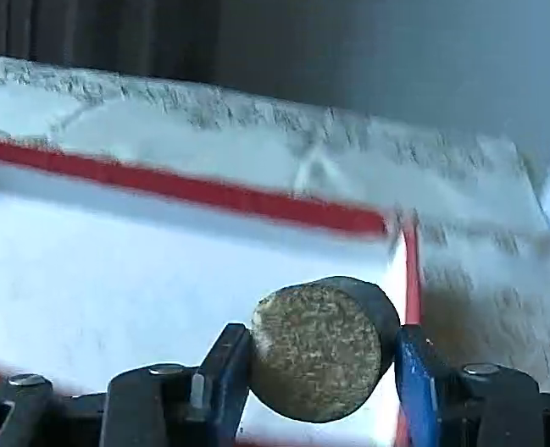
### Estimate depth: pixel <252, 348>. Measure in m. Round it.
0.13 m

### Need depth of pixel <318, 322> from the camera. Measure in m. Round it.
0.13 m

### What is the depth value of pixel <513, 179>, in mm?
556 mm

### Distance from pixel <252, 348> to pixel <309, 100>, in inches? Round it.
48 in

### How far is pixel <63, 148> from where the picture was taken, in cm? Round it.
48 cm

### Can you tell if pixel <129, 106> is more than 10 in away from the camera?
Yes

